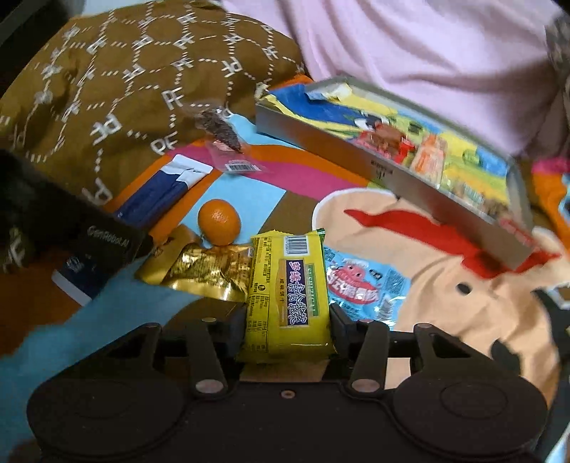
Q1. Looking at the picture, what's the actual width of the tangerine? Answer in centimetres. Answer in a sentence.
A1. The true width of the tangerine is 3.1 cm.

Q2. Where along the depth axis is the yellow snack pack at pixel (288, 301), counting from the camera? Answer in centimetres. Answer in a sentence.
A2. The z-distance from the camera to the yellow snack pack at pixel (288, 301) is 14.2 cm.

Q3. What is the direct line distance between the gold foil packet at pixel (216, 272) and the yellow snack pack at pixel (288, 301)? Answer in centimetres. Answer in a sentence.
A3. Between the gold foil packet at pixel (216, 272) and the yellow snack pack at pixel (288, 301), the distance is 6.7 cm.

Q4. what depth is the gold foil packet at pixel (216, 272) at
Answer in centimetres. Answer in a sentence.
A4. The camera is separated from the gold foil packet at pixel (216, 272) by 18.4 cm.

